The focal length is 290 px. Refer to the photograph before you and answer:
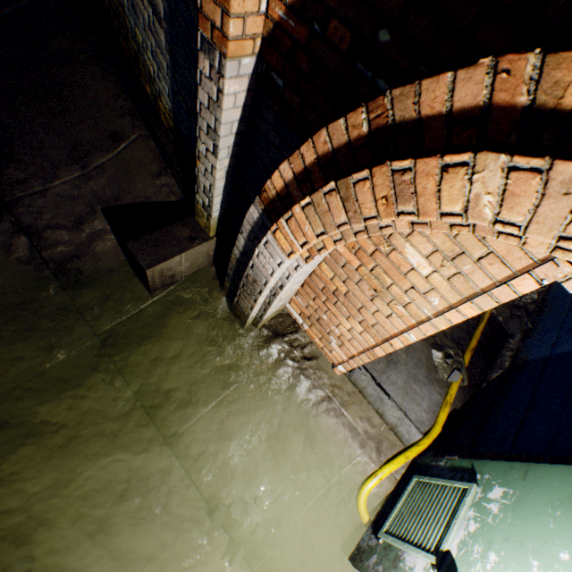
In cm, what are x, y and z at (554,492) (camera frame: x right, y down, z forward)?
(153, 117, 162)

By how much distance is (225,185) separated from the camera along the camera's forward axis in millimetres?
2312

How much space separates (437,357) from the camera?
3.48 m

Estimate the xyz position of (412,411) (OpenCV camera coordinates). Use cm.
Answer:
(136, 135, 308)

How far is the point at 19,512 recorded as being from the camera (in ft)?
7.24

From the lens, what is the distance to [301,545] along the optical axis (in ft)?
8.24

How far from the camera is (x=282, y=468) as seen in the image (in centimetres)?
270

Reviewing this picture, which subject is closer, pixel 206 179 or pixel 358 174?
pixel 358 174

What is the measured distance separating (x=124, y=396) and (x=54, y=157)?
7.74 ft

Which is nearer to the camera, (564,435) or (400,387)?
(564,435)

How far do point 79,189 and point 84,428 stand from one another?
2230 millimetres

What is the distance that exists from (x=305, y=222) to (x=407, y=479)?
2.58 m

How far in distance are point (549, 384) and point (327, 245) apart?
117 inches

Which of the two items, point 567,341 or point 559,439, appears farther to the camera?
point 567,341

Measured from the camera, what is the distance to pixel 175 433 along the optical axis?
104 inches

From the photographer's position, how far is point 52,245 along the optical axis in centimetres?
267

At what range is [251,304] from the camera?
252cm

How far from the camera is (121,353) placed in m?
2.80

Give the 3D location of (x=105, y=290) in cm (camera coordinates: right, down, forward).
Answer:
(-181, 4, 287)

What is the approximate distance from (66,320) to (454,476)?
145 inches

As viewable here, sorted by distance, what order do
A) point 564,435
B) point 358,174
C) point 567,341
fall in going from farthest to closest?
point 567,341 → point 564,435 → point 358,174

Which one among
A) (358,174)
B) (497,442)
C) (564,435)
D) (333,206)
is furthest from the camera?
(497,442)

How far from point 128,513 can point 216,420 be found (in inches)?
37.8
